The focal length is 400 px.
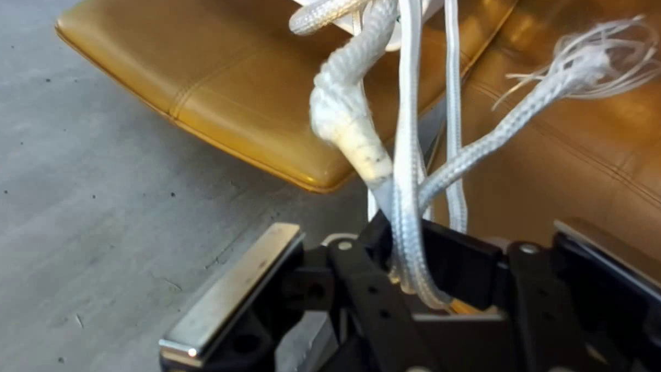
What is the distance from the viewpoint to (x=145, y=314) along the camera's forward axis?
1.458 ft

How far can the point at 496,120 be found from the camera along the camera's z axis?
0.47 metres

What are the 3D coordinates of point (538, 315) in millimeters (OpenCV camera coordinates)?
(45, 28, 87)

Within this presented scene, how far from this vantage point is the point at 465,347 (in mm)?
88

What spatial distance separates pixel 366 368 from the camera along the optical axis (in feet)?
0.27

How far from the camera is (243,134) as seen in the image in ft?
1.22

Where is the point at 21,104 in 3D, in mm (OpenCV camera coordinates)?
(-405, -107, 524)

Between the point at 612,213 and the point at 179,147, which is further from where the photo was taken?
the point at 179,147

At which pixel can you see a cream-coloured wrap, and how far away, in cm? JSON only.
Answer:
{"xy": [361, 148], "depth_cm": 15.1}

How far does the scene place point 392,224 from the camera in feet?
0.48

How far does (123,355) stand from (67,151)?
272 mm

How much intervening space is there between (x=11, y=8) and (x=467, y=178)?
694 millimetres

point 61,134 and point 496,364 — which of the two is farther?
point 61,134

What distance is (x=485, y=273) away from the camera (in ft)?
0.43

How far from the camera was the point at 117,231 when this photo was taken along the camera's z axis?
0.48 m

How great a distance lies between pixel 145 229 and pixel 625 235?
0.56 m

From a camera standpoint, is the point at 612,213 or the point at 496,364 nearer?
the point at 496,364

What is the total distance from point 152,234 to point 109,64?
206 millimetres
